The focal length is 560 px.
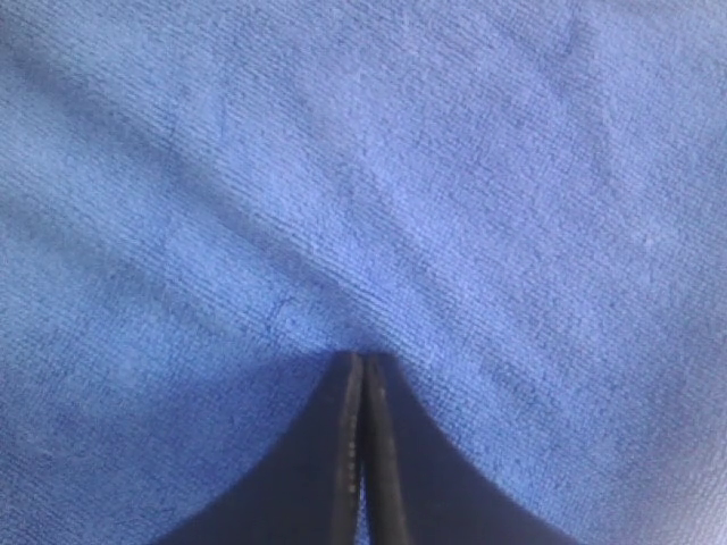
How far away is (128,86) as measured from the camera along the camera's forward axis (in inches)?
4.05

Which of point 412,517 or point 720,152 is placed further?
point 720,152

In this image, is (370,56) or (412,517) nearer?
(412,517)

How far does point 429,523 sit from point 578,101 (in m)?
0.084

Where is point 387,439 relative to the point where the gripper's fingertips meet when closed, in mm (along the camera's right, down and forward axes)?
(4, -4, -37)

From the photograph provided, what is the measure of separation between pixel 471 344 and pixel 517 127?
4.4 cm

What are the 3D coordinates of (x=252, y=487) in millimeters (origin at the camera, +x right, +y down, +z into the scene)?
(-13, 29, 70)

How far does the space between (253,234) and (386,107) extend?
0.036m

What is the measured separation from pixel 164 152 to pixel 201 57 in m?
0.019

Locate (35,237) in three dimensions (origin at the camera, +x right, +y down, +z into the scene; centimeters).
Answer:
(-6.0, -0.2, 10.5)

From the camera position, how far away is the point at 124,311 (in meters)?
0.107

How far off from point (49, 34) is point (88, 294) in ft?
0.157

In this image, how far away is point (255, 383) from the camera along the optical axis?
109 millimetres

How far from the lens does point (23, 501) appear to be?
109 millimetres

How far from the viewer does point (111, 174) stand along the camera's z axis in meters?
0.105

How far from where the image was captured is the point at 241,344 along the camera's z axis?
10.8cm

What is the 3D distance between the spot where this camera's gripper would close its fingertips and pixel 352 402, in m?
0.027

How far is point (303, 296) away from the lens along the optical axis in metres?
0.109

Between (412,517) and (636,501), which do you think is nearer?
(412,517)

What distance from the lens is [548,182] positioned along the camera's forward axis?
4.38 inches

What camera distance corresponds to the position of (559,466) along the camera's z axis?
4.47 inches

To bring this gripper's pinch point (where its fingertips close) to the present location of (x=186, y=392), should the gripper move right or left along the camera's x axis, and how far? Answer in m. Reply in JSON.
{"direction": "left", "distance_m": 0.033}

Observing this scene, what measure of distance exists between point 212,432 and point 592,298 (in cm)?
7.9

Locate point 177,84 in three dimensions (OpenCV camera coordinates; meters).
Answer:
(-0.034, -0.031, 0.104)
